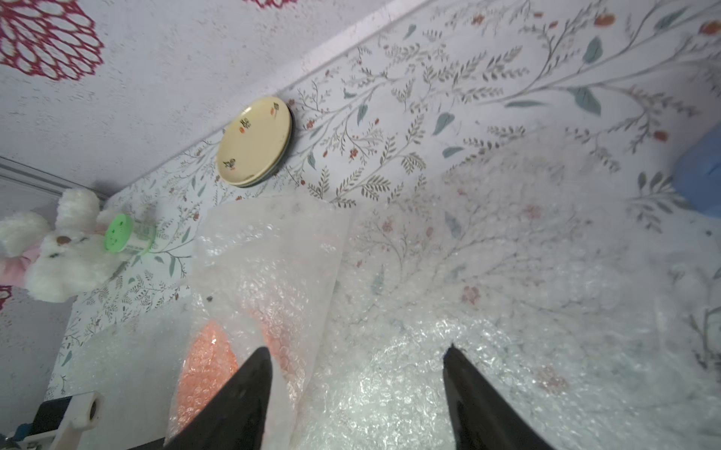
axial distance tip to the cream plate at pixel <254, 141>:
0.375 meters
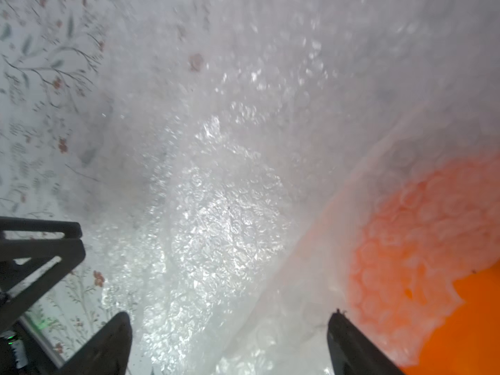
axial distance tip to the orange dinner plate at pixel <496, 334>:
0.029 meters
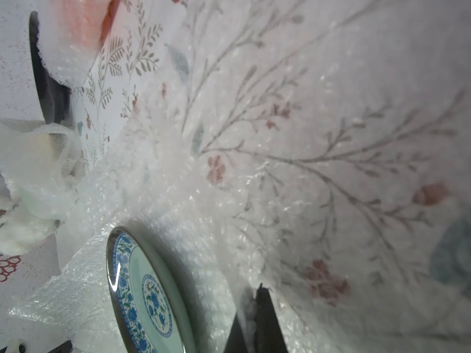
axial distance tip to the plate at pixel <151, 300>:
0.056 meters
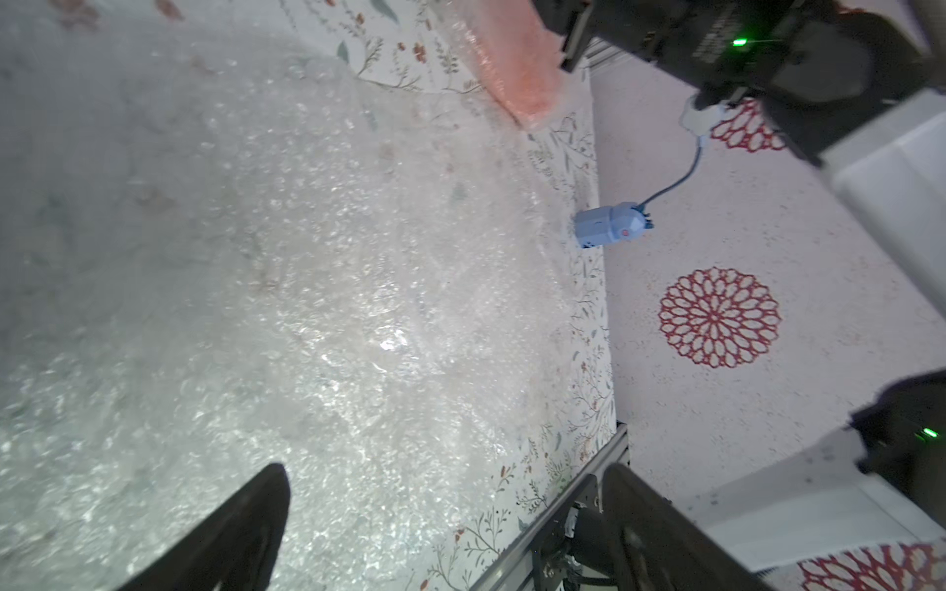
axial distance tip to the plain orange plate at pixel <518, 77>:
0.382 meters
